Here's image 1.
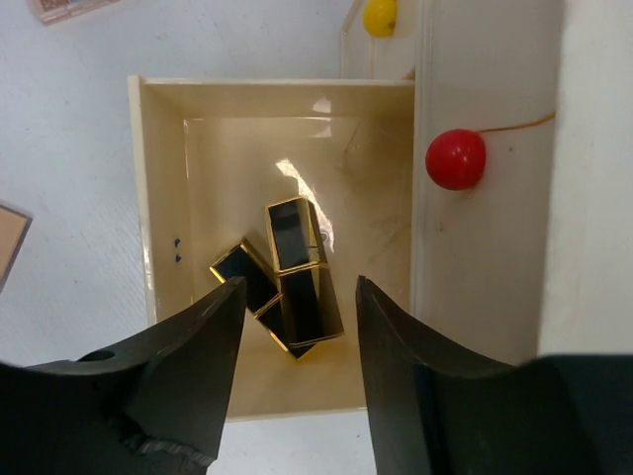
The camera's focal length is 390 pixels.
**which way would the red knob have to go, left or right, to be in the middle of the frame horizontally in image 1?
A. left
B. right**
A

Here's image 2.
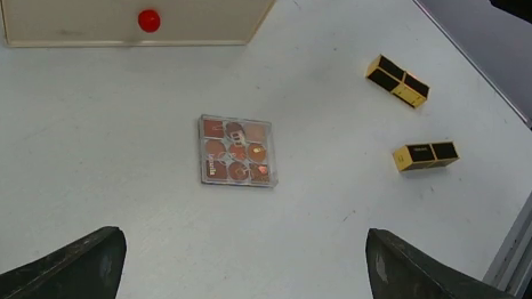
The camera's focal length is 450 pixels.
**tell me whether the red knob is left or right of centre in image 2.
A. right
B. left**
B

